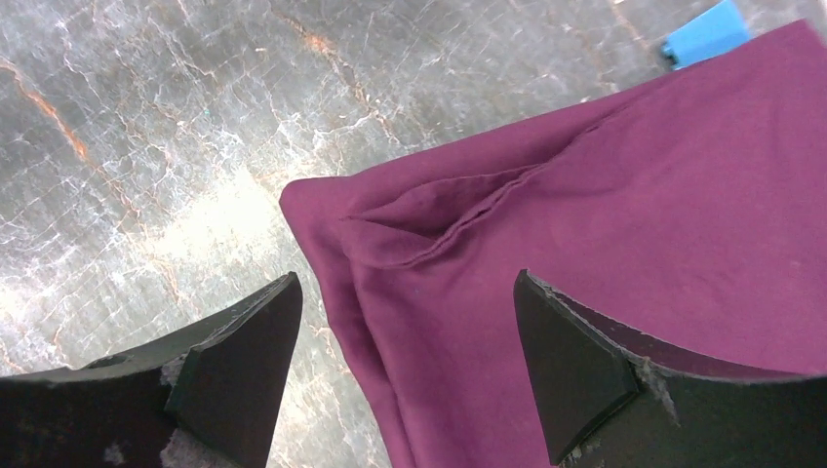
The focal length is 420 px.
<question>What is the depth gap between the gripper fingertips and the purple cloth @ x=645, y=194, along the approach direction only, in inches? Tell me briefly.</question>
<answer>Roughly 3.3 inches.</answer>
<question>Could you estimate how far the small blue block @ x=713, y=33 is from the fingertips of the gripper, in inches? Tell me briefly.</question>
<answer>Around 11.7 inches to the small blue block @ x=713, y=33.</answer>
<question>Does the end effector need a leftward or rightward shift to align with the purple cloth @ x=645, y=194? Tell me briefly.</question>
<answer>That's right.</answer>
